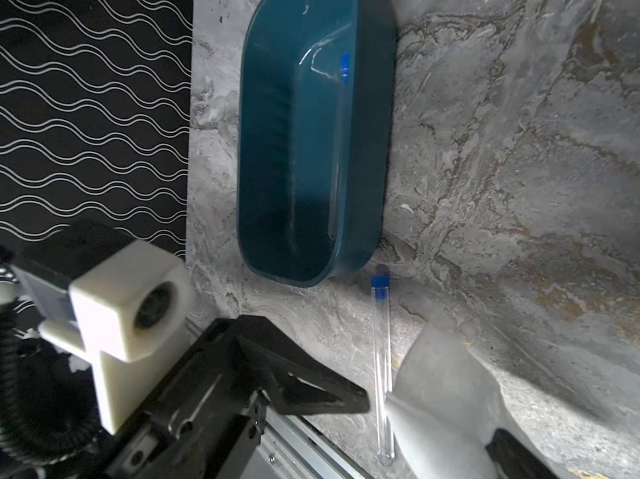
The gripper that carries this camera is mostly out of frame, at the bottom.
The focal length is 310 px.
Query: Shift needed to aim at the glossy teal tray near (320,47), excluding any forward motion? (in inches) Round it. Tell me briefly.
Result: Translate 1 inch to the left and 5 inches up.
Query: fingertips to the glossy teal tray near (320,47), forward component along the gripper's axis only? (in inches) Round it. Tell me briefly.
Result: 13 inches in the pointing direction.
